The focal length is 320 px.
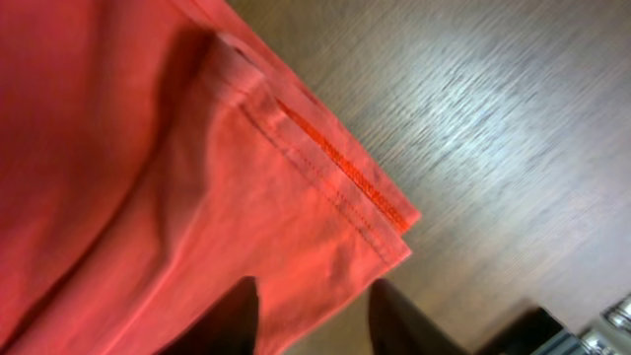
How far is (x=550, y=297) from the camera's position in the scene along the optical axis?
241 millimetres

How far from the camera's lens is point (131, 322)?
172 mm

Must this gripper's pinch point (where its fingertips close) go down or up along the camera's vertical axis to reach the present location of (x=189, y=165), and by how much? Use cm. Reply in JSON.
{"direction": "up", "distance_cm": 4.0}

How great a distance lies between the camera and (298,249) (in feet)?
0.577

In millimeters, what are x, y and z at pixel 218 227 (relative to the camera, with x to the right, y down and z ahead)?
(-47, 26, 160)

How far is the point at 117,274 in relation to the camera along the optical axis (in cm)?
15.9

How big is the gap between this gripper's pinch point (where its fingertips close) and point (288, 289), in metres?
0.096

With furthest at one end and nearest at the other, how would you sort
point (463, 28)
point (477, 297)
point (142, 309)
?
point (477, 297) > point (142, 309) > point (463, 28)

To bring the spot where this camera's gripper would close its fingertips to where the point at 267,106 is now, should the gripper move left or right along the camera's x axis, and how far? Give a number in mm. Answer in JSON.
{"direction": "left", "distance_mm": 20}

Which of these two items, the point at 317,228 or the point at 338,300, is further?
the point at 338,300

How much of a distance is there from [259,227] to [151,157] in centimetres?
6.1

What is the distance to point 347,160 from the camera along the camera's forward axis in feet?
0.525

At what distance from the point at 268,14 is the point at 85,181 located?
4.19 inches

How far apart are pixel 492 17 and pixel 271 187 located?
0.427ft

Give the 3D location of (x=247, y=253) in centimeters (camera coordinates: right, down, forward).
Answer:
(-3.4, 4.1, 17.0)

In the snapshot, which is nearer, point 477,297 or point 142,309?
point 142,309

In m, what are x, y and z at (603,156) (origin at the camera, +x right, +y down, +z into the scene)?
(0.178, -0.012, 0.194)

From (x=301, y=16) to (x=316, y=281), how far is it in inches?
5.47

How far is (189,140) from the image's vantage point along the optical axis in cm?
14.1

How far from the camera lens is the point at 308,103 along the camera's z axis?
0.475 ft

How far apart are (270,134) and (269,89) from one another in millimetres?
20

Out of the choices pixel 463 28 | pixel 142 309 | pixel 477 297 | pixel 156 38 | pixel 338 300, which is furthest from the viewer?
pixel 477 297

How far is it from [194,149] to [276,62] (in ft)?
0.172

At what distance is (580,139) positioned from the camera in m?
0.185

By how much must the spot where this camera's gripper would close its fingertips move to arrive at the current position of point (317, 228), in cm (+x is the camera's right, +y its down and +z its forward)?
(0.3, -0.7, 7.8)

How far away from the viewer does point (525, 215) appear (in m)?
0.201

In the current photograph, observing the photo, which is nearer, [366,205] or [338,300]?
[366,205]
